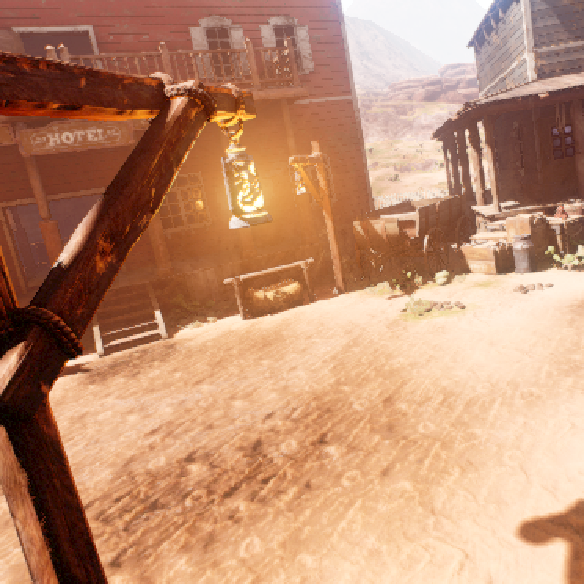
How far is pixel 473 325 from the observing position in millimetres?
7428

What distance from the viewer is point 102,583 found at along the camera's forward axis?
6.25ft

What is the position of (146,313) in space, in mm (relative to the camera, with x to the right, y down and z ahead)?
(-2930, 416, 11199)

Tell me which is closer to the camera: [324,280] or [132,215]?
[132,215]

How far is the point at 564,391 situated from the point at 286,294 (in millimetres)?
6801

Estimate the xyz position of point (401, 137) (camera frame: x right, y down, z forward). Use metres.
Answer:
(11.74, -16.45, 51.44)

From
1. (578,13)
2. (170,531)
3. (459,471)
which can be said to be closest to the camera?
(459,471)

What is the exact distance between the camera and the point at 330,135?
15.9 m

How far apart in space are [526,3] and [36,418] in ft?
50.1

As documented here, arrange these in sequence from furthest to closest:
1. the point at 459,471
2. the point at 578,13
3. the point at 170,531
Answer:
1. the point at 578,13
2. the point at 170,531
3. the point at 459,471

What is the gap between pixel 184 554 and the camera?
4024 mm

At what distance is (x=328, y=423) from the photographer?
547 centimetres

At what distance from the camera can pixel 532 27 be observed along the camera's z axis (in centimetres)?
1257

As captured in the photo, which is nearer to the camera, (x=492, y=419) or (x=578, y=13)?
(x=492, y=419)

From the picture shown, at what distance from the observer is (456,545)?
333cm

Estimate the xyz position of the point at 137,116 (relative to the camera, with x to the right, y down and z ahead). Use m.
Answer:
(-0.62, -0.73, 2.20)

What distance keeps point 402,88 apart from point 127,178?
6514 cm

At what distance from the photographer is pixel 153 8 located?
1394cm

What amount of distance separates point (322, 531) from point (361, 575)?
0.56 meters

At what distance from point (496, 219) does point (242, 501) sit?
10.3 m

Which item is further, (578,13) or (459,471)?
(578,13)

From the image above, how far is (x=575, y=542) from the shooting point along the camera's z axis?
10.1 ft

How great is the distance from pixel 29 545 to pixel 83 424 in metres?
5.59
